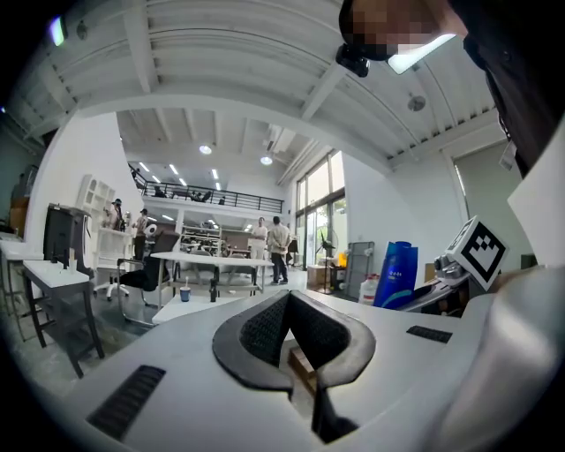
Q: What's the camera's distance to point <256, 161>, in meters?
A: 6.708 m
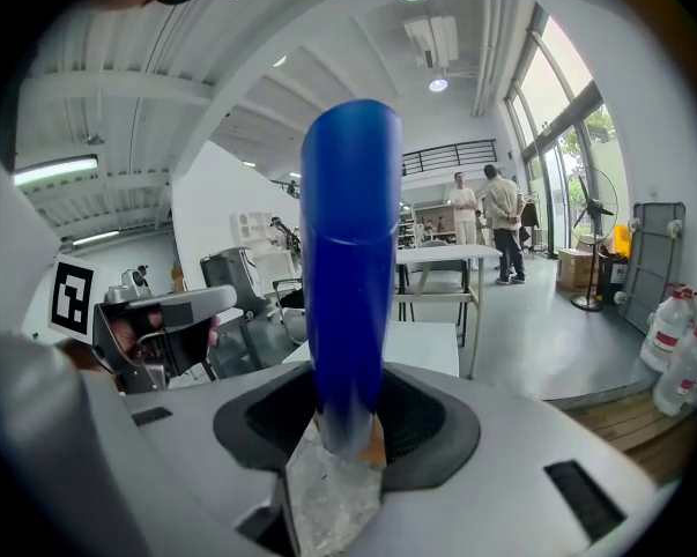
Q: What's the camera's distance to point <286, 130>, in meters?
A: 5.312 m
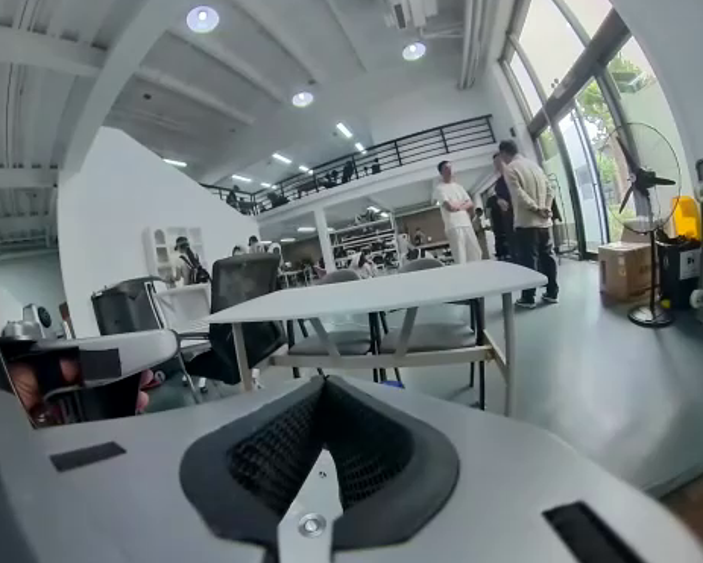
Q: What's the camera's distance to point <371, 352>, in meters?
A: 1.101 m
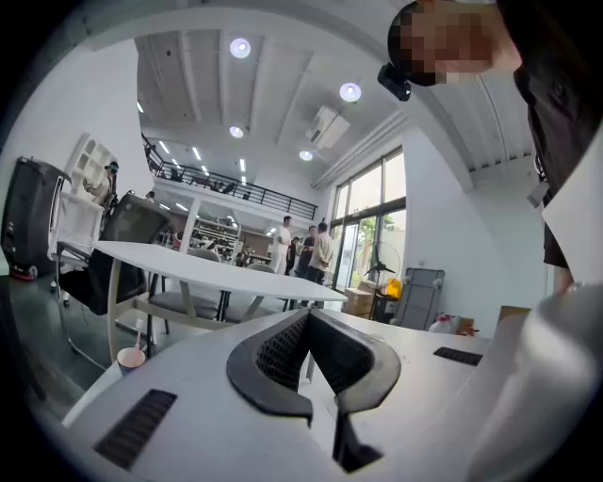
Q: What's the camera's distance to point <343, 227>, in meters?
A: 4.875 m
